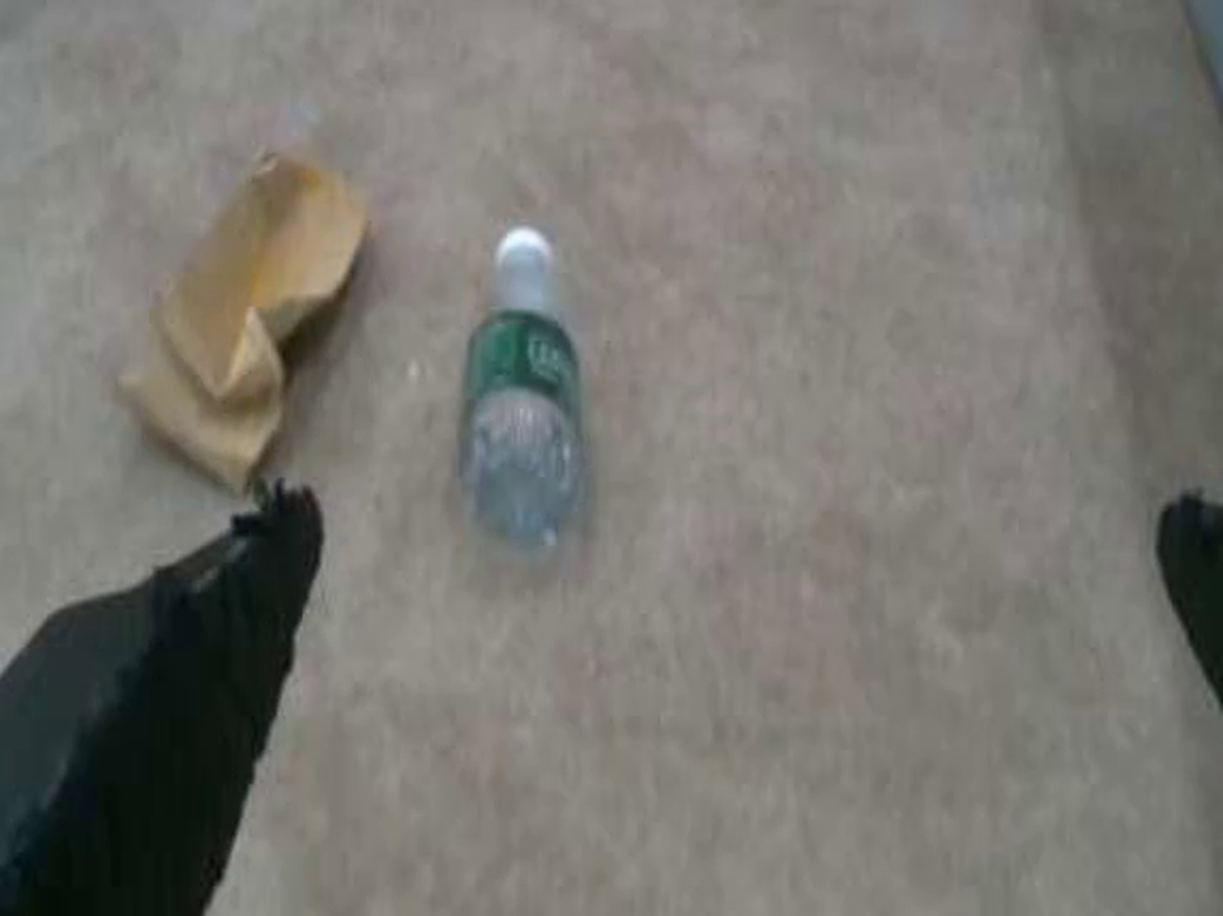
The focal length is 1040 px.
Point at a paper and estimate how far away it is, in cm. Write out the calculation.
Location: (273, 258)
Edges: (178, 448), (317, 162)
Apparent size = √((317 − 178)² + (448 − 162)²) = 318 px
Physical size ≈ 15.9 cm
Distance = focal length × physical size ÷ apparent size = 1040 × 15.9 ÷ 318 = 52.0 cm
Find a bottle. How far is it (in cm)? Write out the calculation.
Location: (523, 382)
Edges: (522, 229), (522, 544)
Apparent size = 544 − 229 = 315 px
Physical size ≈ 15.2 cm
Distance = focal length × physical size ÷ apparent size = 1040 × 15.2 ÷ 315 = 50.2 cm
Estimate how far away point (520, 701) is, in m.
0.439
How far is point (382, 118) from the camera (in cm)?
71.9
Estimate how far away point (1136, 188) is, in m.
0.666
